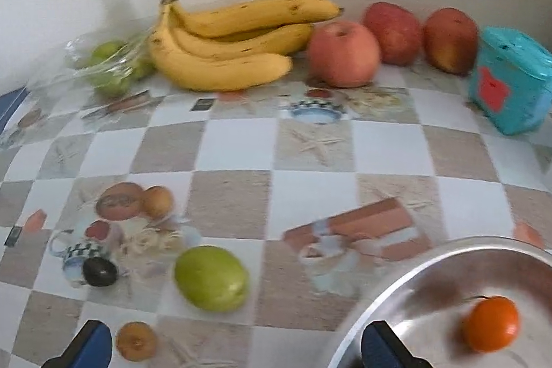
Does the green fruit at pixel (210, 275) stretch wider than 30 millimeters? Yes.
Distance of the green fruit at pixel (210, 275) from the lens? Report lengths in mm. 188 millimeters.
